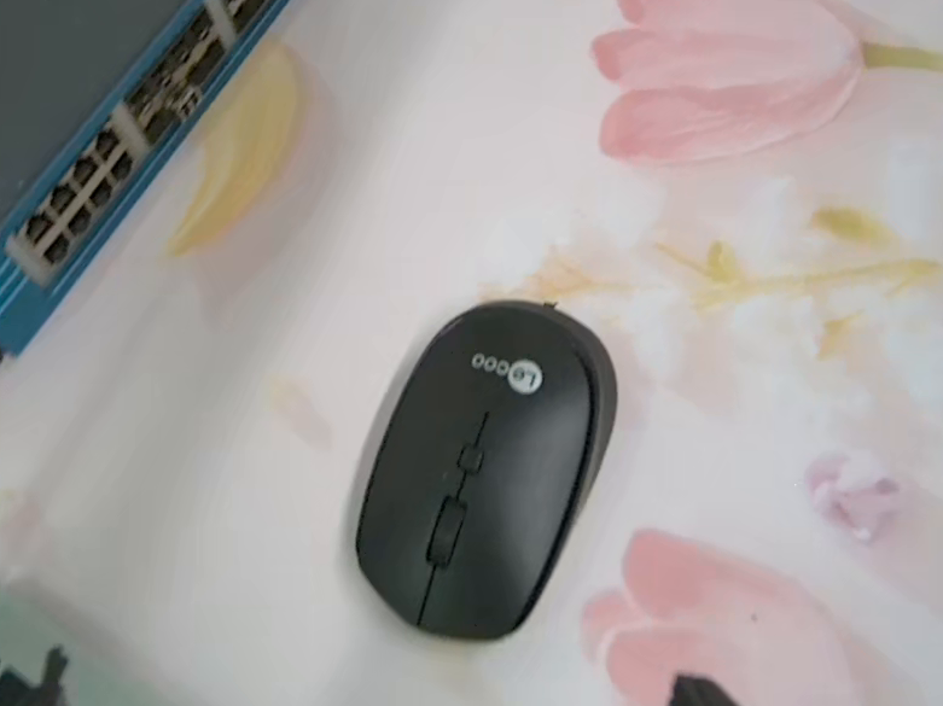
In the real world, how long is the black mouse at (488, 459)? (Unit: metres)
~0.092 metres
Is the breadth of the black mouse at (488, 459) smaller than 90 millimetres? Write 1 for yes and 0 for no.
1
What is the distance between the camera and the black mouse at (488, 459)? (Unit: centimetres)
~22.5 centimetres
